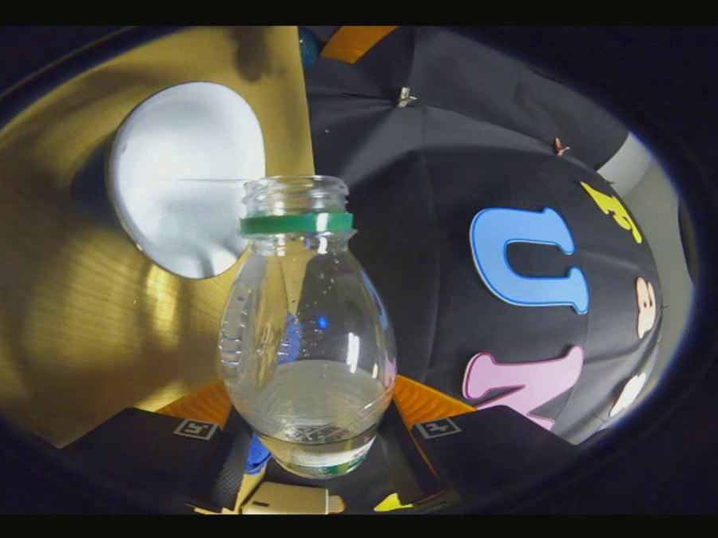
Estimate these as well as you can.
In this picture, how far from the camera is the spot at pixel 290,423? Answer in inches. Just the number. 2.7
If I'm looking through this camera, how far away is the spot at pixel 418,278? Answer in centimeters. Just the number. 46.6
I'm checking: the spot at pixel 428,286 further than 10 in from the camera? yes
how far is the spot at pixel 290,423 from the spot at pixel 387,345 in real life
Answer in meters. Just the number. 0.051
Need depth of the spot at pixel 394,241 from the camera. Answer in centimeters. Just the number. 50.4
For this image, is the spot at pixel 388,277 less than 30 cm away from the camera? no
